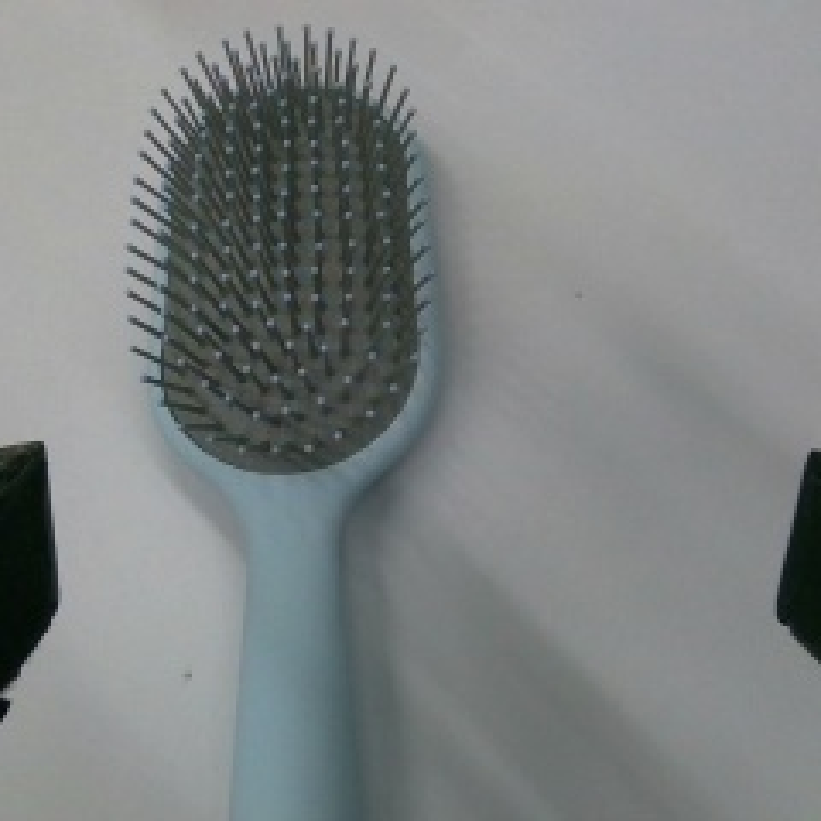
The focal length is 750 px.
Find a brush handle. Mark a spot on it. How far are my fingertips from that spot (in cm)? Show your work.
Where the fingertips would meet: pixel (400, 453), depth ≈ 11.2 cm
Brush handle: pixel (295, 778), depth ≈ 15.8 cm
Forward = object depth - fingertip depth = 15.8 - 11.2 = 4.6 cm
Right of the fingertips ≈ -1.9 cm
Down from the fingertips ≈ 7.2 cm
Distance = √(forward² + right² + down²) = √(4.6² + (-1.9)² + 7.2²) = 8.8 cm
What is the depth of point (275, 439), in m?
0.171
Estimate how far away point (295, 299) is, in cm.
17.7
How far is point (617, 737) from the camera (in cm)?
15.9
